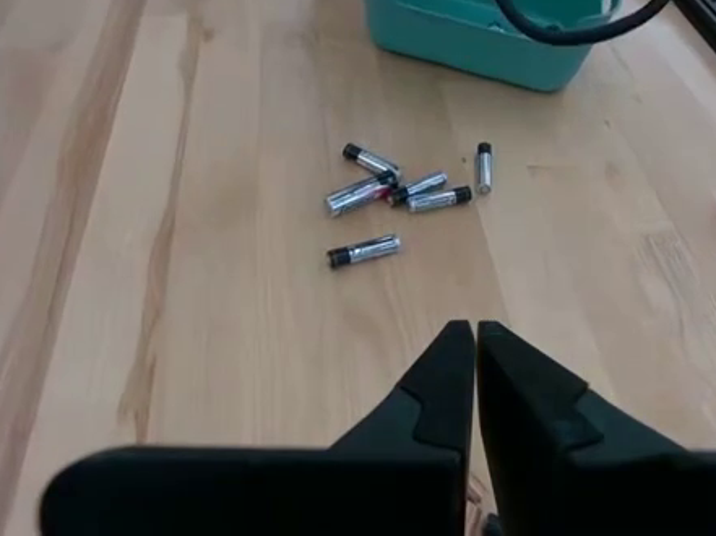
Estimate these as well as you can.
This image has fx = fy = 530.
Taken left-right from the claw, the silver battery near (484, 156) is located 3 cm right.
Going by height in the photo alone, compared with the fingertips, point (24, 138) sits higher.
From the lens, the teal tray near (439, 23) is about 40 cm away.
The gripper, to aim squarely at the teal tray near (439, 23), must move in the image up.
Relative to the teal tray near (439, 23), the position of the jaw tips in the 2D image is lower.
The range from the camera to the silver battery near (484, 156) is 37 cm.
